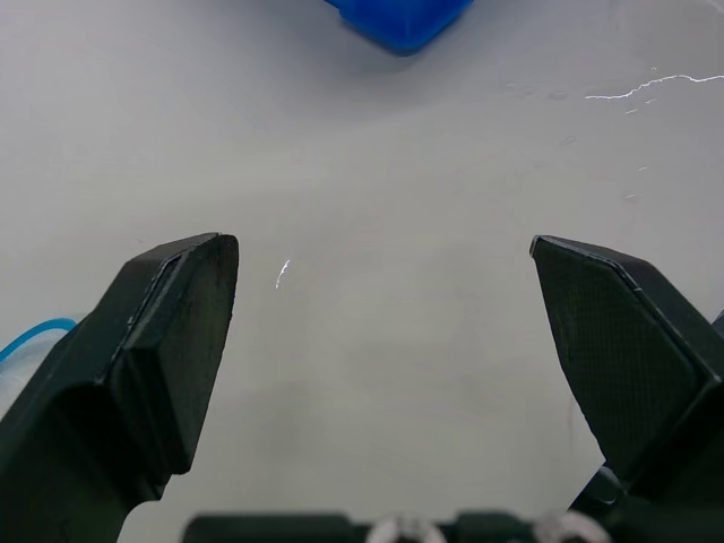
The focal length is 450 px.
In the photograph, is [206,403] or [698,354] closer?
[698,354]

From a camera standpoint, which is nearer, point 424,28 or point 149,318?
point 149,318

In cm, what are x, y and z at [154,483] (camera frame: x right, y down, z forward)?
(-3.0, 3.1, 6.4)

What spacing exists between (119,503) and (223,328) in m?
0.035

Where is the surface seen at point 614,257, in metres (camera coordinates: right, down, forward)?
(0.042, -0.002, 0.074)

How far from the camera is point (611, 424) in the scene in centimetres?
7.1

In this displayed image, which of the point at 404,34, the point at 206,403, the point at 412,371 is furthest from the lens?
the point at 404,34

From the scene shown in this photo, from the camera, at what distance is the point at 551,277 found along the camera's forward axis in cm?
9.0

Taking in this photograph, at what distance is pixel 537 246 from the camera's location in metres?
0.095

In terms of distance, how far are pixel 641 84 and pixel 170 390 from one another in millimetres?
181

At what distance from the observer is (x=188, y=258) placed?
0.072 metres

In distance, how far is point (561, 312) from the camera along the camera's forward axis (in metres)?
0.087

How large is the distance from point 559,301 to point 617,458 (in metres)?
0.029

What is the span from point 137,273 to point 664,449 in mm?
80

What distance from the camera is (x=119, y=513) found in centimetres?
6.1

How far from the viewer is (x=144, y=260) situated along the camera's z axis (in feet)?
0.233

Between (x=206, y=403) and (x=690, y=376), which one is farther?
(x=206, y=403)

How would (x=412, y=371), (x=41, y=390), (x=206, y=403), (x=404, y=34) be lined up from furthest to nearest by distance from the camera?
(x=404, y=34) > (x=412, y=371) > (x=206, y=403) > (x=41, y=390)

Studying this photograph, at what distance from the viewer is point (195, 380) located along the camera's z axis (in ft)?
0.233

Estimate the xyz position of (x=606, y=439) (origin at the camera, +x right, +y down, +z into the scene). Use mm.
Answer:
(40, 28, 72)

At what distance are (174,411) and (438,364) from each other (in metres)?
0.077

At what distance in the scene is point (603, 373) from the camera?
0.072m
